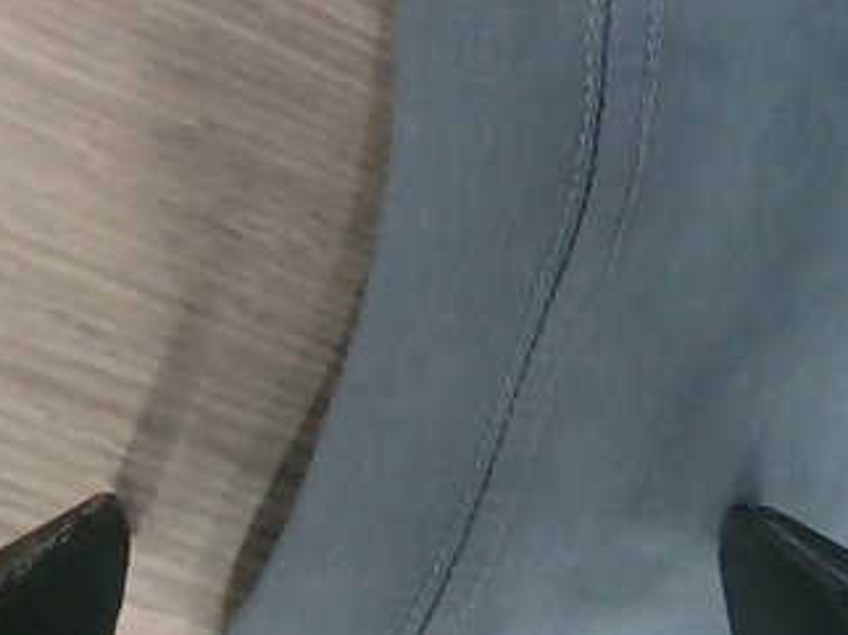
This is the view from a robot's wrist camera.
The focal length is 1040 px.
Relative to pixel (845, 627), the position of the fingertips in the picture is higher.
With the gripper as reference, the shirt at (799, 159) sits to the right.
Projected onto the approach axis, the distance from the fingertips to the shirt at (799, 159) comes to 0.026 m.
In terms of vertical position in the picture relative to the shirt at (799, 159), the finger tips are further down.
